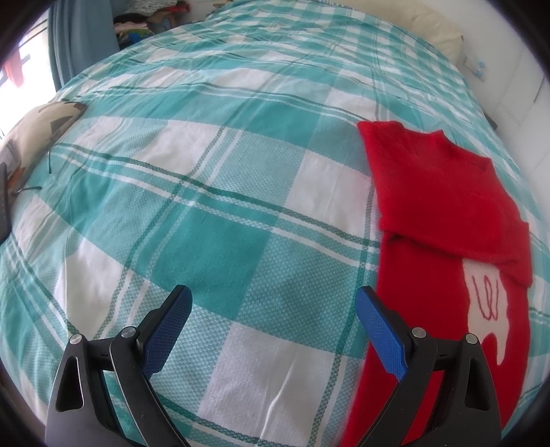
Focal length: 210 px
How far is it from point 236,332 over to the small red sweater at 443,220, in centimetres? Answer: 22
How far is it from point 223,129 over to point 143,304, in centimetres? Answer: 19
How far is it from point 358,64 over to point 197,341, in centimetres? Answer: 65
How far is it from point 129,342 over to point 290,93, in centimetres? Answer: 31
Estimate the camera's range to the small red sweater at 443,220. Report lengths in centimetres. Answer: 17
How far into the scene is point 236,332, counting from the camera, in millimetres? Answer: 122
